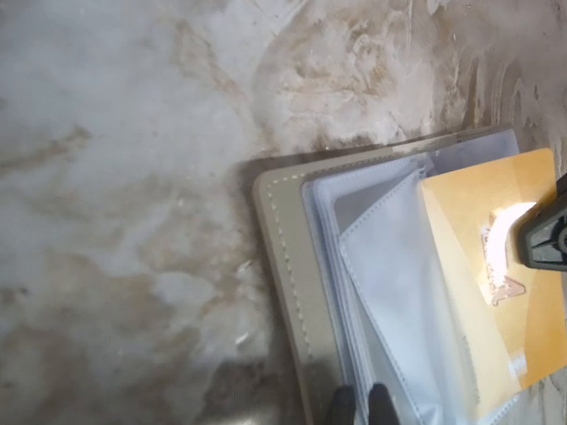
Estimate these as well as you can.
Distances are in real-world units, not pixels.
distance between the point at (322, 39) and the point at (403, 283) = 7.8 centimeters
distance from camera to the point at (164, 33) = 9.4 centimeters
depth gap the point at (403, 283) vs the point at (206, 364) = 2.5 centimeters
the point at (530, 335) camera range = 13.1 centimeters
